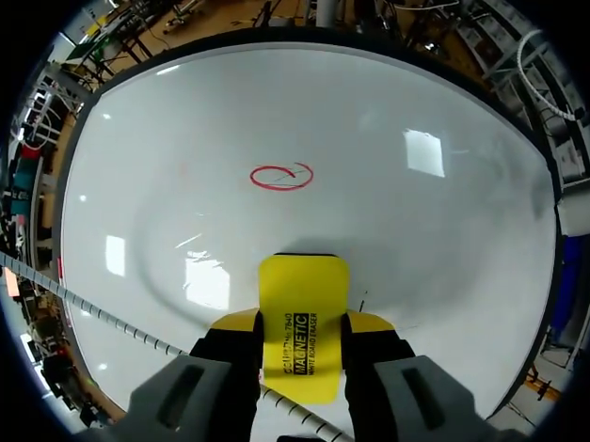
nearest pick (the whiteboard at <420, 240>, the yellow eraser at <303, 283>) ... the yellow eraser
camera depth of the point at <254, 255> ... 131 millimetres
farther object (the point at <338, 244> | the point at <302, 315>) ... the point at <338, 244>
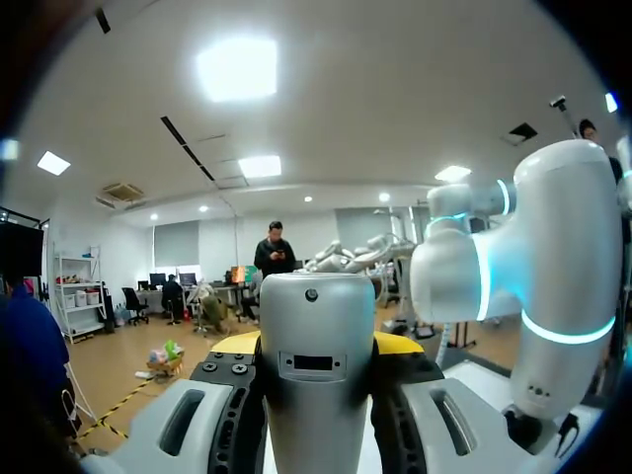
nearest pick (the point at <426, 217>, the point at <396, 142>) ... the point at <396, 142>
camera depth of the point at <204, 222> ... 4476 millimetres
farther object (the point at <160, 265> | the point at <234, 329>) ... the point at <160, 265>
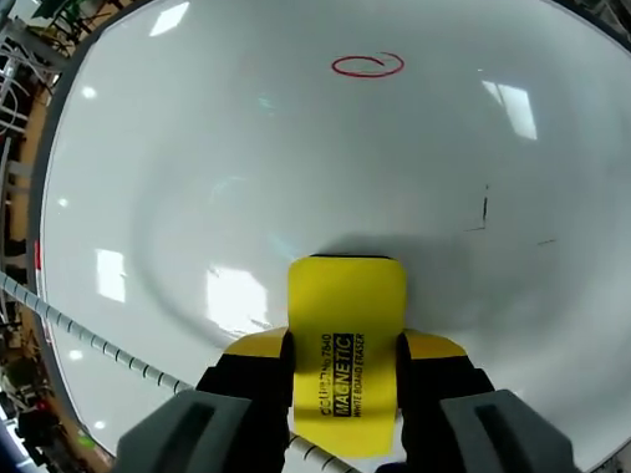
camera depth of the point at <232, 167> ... 142 millimetres
